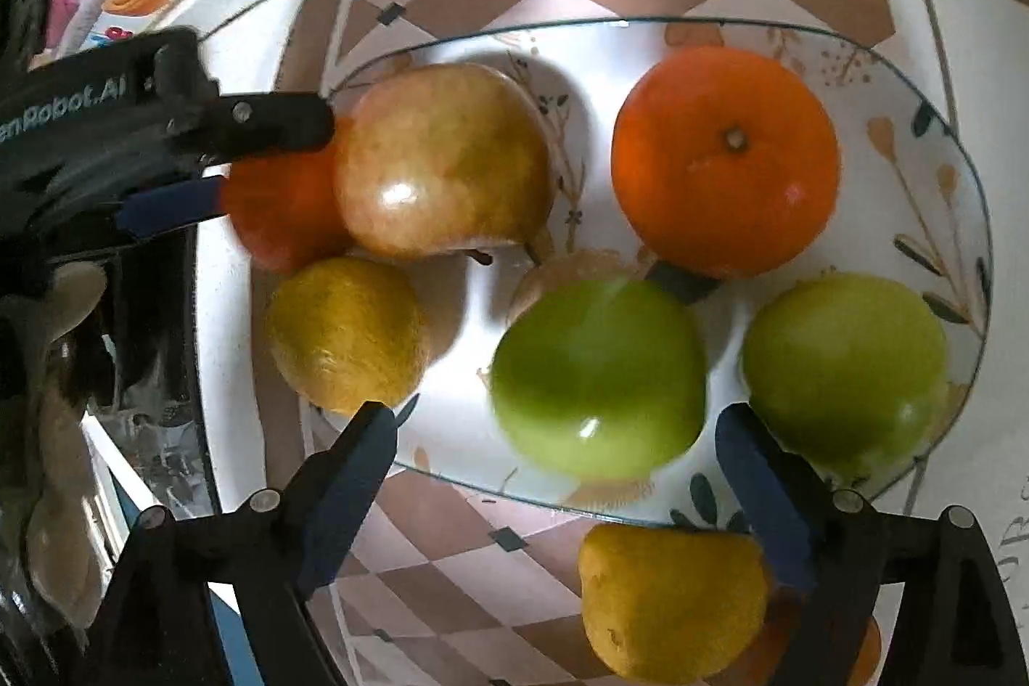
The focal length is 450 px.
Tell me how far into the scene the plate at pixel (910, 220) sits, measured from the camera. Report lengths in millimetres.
The camera is 111 mm from the plate at pixel (910, 220).
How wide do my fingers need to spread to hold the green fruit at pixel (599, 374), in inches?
About 2.1 in.
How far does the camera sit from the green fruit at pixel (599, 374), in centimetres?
The camera is 9.8 cm from the green fruit at pixel (599, 374).
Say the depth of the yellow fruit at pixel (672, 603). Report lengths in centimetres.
Somewhere near 10.0 cm.
